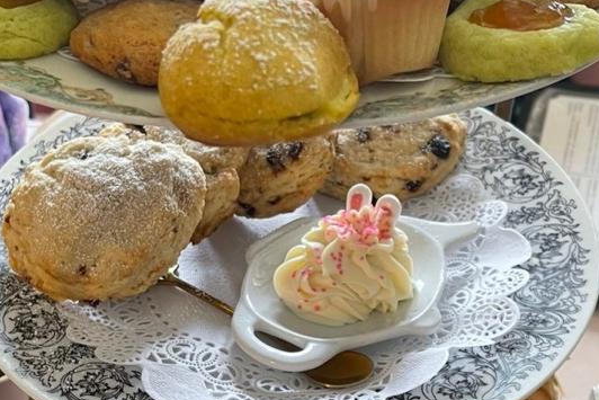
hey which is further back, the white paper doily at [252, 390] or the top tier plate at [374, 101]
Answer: That would be the white paper doily.
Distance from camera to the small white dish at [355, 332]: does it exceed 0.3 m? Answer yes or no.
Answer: Yes.
